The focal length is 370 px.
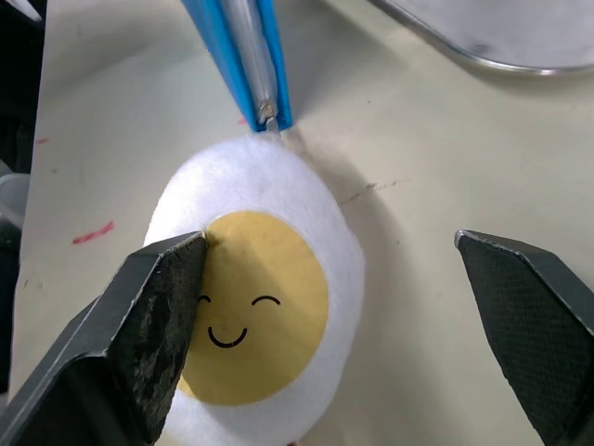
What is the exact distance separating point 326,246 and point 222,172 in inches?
1.49

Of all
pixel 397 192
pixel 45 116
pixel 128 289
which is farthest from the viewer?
pixel 45 116

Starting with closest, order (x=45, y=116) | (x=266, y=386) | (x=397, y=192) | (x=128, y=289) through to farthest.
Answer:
(x=128, y=289) < (x=266, y=386) < (x=397, y=192) < (x=45, y=116)

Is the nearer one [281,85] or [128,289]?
[128,289]

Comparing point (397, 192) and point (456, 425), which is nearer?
point (456, 425)

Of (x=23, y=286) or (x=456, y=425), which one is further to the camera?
(x=23, y=286)

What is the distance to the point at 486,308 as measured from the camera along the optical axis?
0.09 metres

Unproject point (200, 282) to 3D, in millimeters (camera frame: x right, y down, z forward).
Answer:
(-25, 16, 95)

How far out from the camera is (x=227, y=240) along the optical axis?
9.9 cm

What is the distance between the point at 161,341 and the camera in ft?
0.22

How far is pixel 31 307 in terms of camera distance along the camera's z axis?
149 mm

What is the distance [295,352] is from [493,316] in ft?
0.16

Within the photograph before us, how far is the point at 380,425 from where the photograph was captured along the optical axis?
0.318 feet

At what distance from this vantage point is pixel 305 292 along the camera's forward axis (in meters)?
0.09

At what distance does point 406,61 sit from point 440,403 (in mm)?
153

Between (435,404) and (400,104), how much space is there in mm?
123

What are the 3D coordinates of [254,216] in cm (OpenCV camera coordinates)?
(-1.2, -0.1, 10.0)

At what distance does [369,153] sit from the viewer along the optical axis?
0.506 ft

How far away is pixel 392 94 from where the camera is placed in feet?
0.55

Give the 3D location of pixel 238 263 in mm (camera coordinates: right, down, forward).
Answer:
(-15, 11, 96)

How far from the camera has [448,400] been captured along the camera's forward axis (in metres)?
0.10

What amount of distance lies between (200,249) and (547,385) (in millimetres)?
80

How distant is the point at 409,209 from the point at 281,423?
0.08 meters
